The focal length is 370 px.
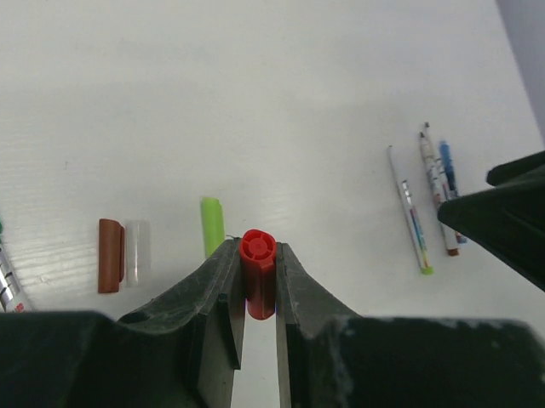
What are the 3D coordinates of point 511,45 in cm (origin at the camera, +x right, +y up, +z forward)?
(39.5, 26.3, 60.9)

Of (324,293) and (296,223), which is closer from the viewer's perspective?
(324,293)

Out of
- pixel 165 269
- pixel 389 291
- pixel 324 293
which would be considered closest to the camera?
pixel 324 293

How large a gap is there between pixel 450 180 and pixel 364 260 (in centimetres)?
16.1

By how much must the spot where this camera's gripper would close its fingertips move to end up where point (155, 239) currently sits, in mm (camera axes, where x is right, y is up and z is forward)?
(-68, -4, 80)

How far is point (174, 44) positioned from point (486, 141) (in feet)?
1.333

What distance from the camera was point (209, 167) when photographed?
26.0 centimetres

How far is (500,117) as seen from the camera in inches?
20.12

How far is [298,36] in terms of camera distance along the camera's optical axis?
1.104ft

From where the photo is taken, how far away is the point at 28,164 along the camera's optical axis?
0.202 metres

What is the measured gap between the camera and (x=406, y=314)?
33.0cm

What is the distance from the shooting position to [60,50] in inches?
8.86

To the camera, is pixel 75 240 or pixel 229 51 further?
pixel 229 51

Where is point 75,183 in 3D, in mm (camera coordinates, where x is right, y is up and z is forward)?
(-114, 12, 213)

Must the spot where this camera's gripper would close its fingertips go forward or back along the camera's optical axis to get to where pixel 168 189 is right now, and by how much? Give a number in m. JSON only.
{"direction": "forward", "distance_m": 0.092}

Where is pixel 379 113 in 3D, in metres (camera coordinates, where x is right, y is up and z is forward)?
(0.107, 0.091, 0.372)

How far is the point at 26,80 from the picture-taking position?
212 millimetres

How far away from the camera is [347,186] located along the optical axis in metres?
0.326

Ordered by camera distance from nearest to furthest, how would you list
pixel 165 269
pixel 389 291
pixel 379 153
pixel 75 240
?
1. pixel 75 240
2. pixel 165 269
3. pixel 389 291
4. pixel 379 153

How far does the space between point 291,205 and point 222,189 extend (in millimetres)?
59

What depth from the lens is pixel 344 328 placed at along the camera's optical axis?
0.032 meters

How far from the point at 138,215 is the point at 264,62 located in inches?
6.58

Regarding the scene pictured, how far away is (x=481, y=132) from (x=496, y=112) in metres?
0.064

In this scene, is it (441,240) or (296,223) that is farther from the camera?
(441,240)

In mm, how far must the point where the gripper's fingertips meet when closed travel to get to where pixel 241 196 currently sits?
123

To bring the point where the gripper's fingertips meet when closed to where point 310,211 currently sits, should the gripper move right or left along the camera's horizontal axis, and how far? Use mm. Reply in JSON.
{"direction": "right", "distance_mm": 36}

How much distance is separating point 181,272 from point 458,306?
0.943 ft
